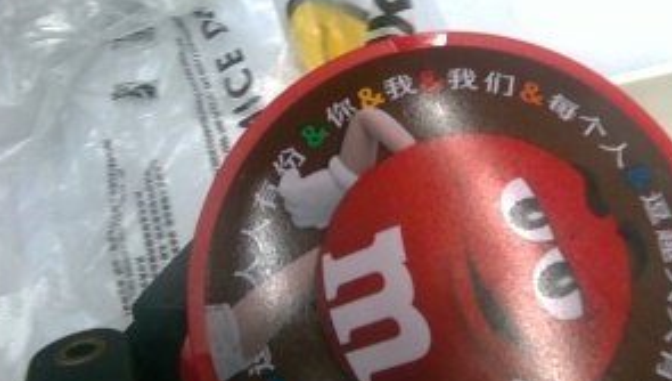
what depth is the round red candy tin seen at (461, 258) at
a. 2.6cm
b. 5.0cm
b
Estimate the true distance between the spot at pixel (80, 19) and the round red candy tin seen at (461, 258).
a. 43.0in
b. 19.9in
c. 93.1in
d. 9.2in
d
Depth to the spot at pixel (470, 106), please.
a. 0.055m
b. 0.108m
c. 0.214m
a
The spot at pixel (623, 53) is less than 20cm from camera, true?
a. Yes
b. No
b
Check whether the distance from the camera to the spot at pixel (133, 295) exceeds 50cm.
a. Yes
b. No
b
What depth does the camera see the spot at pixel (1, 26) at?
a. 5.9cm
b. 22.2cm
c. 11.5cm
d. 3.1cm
b
